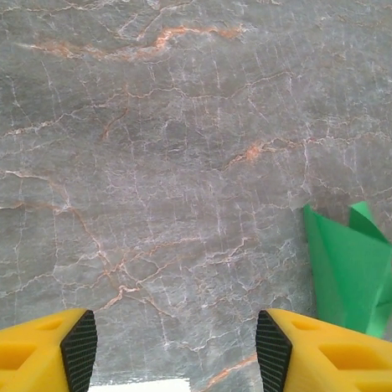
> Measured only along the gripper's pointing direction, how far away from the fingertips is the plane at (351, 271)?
14.7 cm in the pointing direction.
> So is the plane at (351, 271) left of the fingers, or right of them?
Right, that's it.
